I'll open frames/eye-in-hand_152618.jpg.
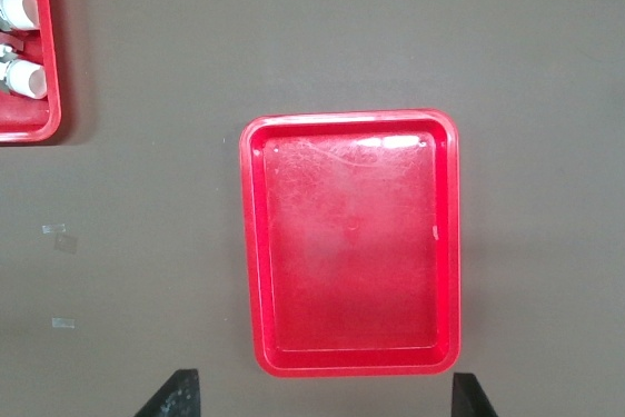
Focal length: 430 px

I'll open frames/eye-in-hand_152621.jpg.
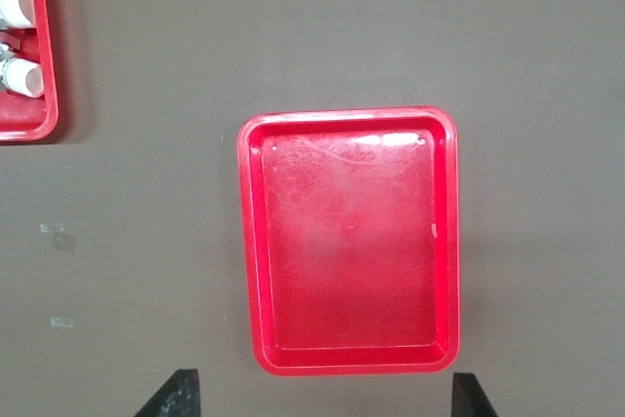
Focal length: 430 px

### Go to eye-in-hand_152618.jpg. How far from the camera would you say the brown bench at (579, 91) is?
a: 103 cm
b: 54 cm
b

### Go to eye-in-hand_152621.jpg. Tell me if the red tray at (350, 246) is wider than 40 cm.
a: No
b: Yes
a

